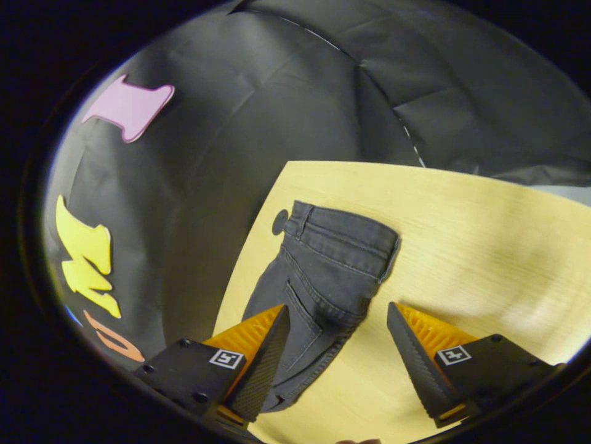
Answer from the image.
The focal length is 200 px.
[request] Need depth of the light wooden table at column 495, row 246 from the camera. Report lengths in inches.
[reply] around 3.1 inches
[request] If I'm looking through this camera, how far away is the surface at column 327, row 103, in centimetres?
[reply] around 45.3 centimetres
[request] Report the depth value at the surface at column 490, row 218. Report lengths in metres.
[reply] around 0.088 metres
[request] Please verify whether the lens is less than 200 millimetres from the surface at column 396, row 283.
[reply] yes
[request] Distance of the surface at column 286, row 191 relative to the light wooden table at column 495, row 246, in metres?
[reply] around 0.374 metres
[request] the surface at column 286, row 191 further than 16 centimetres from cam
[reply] yes
